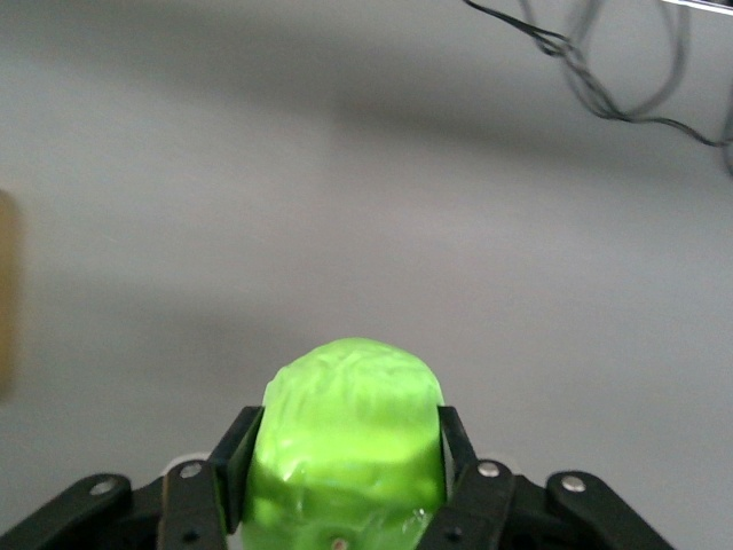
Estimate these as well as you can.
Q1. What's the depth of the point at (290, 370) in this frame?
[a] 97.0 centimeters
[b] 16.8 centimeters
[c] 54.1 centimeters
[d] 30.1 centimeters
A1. [b] 16.8 centimeters

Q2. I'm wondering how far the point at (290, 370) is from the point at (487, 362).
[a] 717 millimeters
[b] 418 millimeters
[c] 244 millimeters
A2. [b] 418 millimeters

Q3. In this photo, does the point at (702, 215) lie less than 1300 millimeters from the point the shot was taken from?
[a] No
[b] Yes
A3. [b] Yes

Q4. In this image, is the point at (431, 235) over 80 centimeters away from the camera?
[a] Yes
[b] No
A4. [b] No

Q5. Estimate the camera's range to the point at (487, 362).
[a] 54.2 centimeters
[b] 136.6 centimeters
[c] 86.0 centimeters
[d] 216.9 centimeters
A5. [a] 54.2 centimeters

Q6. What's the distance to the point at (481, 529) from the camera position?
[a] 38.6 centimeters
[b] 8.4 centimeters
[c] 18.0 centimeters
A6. [b] 8.4 centimeters

